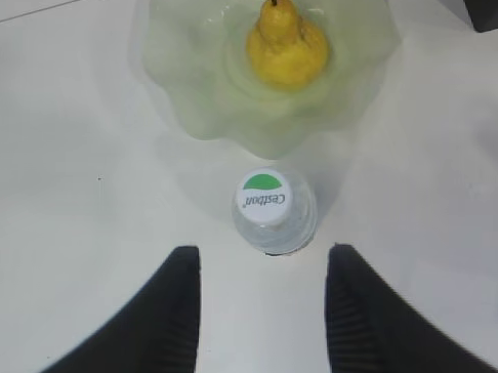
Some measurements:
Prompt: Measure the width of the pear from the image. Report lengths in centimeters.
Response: Roughly 7.3 centimeters

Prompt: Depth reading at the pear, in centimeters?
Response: Roughly 41.4 centimeters

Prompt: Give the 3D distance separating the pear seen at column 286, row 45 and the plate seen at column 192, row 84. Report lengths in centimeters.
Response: Roughly 9.7 centimeters

